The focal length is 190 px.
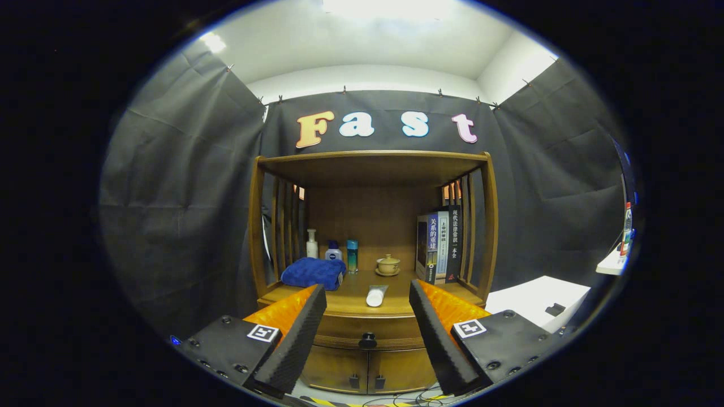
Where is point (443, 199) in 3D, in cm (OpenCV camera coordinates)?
(29.7, -5.0, 66.4)

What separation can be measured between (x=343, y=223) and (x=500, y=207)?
1072mm

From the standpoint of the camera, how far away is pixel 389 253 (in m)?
0.718

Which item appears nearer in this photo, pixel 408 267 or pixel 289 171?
pixel 289 171

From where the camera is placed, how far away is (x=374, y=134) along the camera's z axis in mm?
1174

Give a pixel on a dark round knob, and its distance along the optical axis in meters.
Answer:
[367,340], 0.304 meters

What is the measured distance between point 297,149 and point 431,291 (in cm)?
133.5

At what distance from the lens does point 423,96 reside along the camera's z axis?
3.946 feet

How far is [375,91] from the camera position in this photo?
4.021ft

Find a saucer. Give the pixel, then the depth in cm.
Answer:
(393, 274), 61.8 cm

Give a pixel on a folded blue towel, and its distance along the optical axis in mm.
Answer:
[313, 272], 503 mm

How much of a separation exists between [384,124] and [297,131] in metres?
0.645

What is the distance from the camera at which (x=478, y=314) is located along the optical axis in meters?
0.076

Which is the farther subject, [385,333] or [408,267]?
[408,267]

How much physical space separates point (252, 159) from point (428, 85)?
1.665 metres

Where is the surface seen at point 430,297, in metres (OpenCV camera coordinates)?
(0.045, 0.069, 0.111)

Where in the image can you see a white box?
(537,305)

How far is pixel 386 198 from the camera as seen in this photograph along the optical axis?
2.419 ft

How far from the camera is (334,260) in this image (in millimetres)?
613

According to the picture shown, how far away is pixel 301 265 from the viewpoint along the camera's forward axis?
0.547m

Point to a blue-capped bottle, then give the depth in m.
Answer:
(334,251), 0.683 m

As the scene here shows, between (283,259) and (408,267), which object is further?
(408,267)

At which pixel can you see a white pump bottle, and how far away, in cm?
[311,244], 69.3 cm
